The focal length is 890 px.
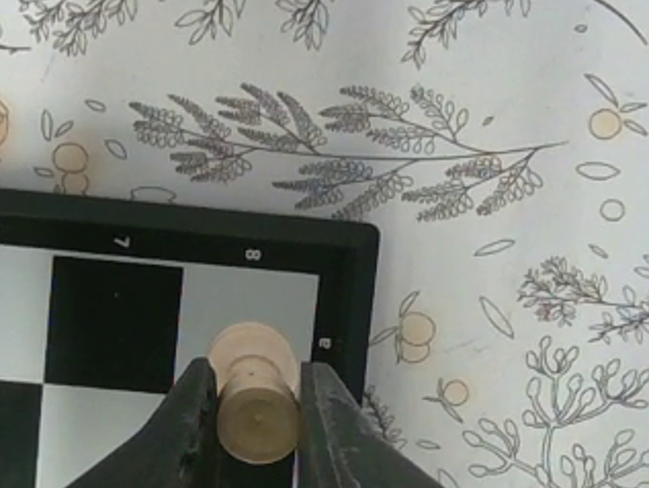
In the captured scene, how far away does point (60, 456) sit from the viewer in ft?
0.69

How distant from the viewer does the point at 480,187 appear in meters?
0.24

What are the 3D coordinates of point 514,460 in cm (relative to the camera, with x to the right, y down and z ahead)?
(5.1, 5.9, 24.2)

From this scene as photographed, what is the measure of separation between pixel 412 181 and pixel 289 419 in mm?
116

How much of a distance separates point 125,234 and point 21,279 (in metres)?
0.03

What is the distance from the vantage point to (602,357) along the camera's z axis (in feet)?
0.80

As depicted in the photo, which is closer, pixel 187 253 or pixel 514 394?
pixel 187 253

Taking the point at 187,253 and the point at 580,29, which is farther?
the point at 580,29

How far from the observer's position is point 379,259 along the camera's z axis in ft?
0.77

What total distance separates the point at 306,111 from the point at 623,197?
88 mm

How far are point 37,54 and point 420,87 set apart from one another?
3.87 inches

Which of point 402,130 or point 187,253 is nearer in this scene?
point 187,253

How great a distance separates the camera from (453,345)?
238 mm

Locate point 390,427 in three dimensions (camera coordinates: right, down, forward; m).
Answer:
(0.017, 0.049, 0.238)

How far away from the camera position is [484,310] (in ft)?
0.78

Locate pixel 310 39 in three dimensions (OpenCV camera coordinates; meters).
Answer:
(-0.004, -0.052, 0.229)

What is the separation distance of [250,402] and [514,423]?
0.13m

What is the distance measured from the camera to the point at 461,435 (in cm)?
24.0

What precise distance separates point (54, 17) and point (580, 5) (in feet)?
0.45

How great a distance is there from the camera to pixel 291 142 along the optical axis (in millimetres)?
230

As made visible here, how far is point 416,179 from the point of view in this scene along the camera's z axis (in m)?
0.23
